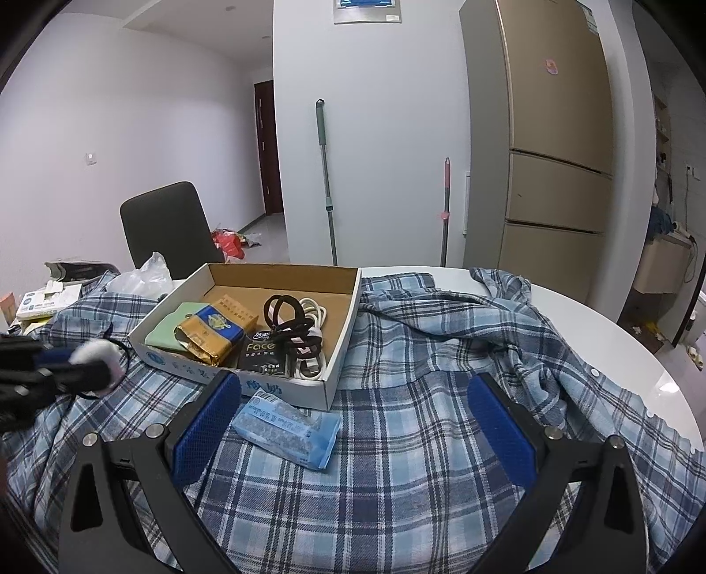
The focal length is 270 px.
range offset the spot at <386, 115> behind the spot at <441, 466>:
92.3 cm
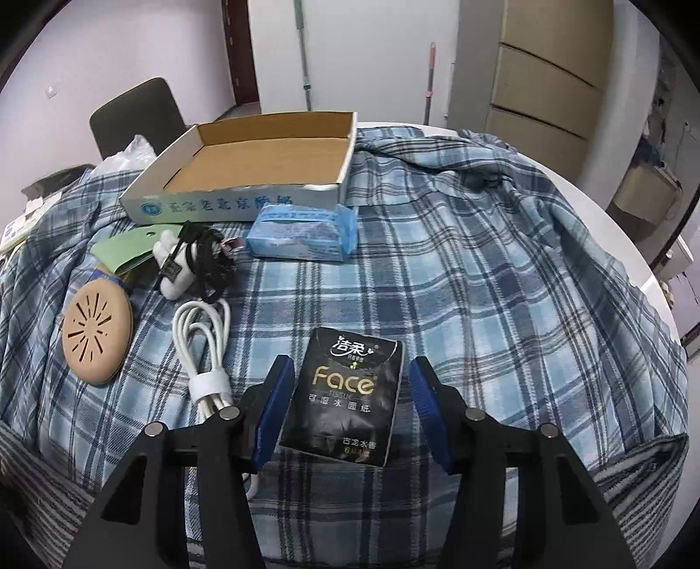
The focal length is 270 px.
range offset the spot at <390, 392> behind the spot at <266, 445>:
4.8 cm
